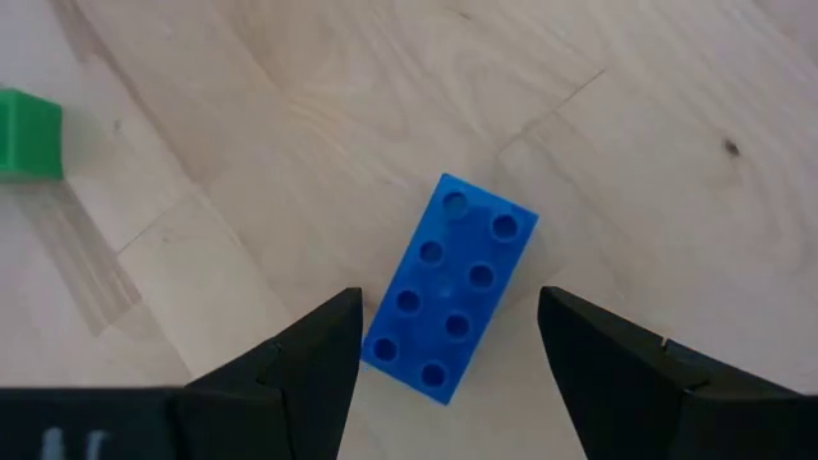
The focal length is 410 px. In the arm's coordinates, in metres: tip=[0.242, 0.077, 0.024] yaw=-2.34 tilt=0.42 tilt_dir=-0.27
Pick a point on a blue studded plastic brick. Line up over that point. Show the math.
Blue studded plastic brick: at (476, 228)
Where the gripper would land: (457, 293)
Error right in the picture ≈ 0.006 m
Error up in the picture ≈ 0.020 m
Picture right, in the arm's axes = (cos(yaw), sin(yaw)) = (cos(-2.34), sin(-2.34)) = (-0.696, -0.718)
Picture up, in the arm's axes = (-sin(yaw), cos(yaw)) = (0.718, -0.696)
Move = error right × picture right + error up × picture up = 0.006 × (-0.696, -0.718) + 0.020 × (0.718, -0.696) = (0.010, -0.018) m
Target = tip + move = (0.242, 0.077) + (0.010, -0.018) = (0.252, 0.059) m
Length of the move = √(0.010² + (-0.018)²) = 0.021 m
Lined up to begin with (within 0.02 m)? 0.021 ≥ 0.02, so no
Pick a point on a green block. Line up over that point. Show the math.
Green block: at (30, 114)
Where the gripper would land: (457, 293)
Error right in the picture ≈ -0.172 m
Error up in the picture ≈ 0.066 m
Picture right, in the arm's axes = (cos(yaw), sin(yaw)) = (cos(-2.34), sin(-2.34)) = (-0.696, -0.718)
Picture up, in the arm's axes = (-sin(yaw), cos(yaw)) = (0.718, -0.696)
Move = error right × picture right + error up × picture up = -0.172 × (-0.696, -0.718) + 0.066 × (0.718, -0.696) = (0.167, 0.078) m
Target = tip + move = (0.242, 0.077) + (0.167, 0.078) = (0.409, 0.155) m
Length of the move = √(0.167² + 0.078²) = 0.184 m
Lined up to begin with (within 0.02 m)? 0.184 ≥ 0.02, so no
